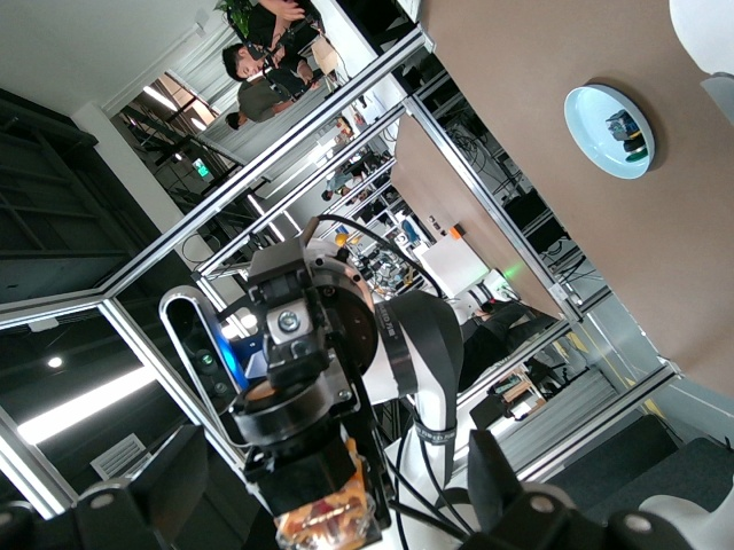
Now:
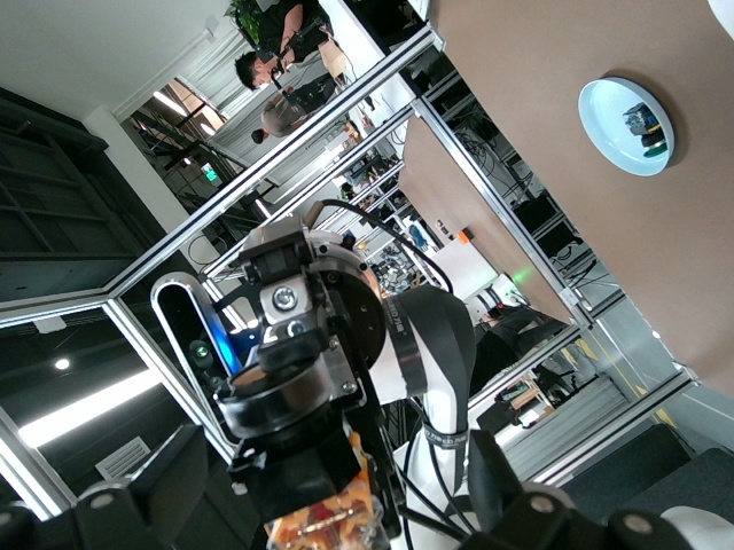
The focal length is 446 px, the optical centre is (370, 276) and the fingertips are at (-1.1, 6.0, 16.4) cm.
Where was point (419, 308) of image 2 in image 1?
[409, 314]
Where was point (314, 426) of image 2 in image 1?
[316, 434]
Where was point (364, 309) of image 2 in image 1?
[357, 321]
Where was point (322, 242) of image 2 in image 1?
[318, 254]
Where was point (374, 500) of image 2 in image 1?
[367, 496]
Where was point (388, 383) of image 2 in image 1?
[380, 384]
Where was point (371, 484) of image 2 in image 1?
[364, 482]
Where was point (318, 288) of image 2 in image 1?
[317, 309]
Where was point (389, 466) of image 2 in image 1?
[380, 466]
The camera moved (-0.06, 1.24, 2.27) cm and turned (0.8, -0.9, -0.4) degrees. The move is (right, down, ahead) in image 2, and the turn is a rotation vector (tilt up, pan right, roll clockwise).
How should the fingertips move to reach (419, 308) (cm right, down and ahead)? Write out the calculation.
In image 1: (409, 314)
Lens distortion: small, but the shift is too small to rely on once the turn is undone
Depth ≈ 42.3 cm
Right of the camera = (x - centre x) * depth / focal length = (419 - 370) * 42.3 / 446 = 4.6 cm
Down from the camera = (y - centre y) * depth / focal length = (308 - 276) * 42.3 / 446 = 3.0 cm
Offset = (right, down, depth) - fingertips = (4.6, 3.0, 42.3) - (-1.1, 6.0, 16.4) = (5.7, -3.0, 25.9) cm
If I closed now, would that point be between the fingertips? no
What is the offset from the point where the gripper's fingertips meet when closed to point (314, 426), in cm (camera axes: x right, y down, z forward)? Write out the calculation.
In image 1: (316, 434)
Lens distortion: small
Corrected for the turn = (316, 434) rotated by (-0.8, 0.9, 0.4) degrees = (322, 440)
Shift in y = 440 - 426 = 14 px
Pixels from centre = 440 - 276 = 164 px
Depth = (focal length * move down - pixels from centre * move ahead) / shift = (446 * 1.24 - 164 * 2.27) / 14 = (553.04 - 372.28) / 14 = 180.76 / 14 = 12.9 cm
Right of the camera = (x - centre x) * depth / focal length = (314 - 370) * 12.9 / 446 = -1.6 cm
Down from the camera = (y - centre y) * depth / focal length = (426 - 276) * 12.9 / 446 = 4.3 cm
Offset = (right, down, depth) - fingertips = (-1.6, 4.3, 12.9) - (-1.1, 6.0, 16.4) = (-0.5, -1.7, -3.5) cm
If I closed now, would that point be between the fingertips? no
